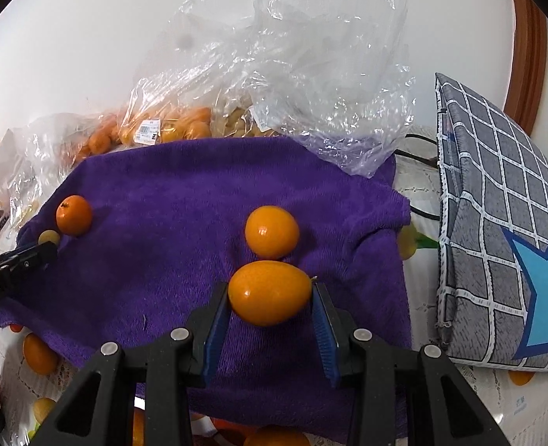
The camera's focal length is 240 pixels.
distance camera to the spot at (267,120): 24.6 cm
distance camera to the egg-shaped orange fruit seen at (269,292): 10.1 cm
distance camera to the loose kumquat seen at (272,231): 14.3 cm
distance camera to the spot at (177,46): 26.2 cm
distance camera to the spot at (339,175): 18.5 cm
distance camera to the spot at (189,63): 27.8 cm
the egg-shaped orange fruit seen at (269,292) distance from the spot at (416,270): 11.5 cm
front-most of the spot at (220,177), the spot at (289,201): the spot at (289,201)
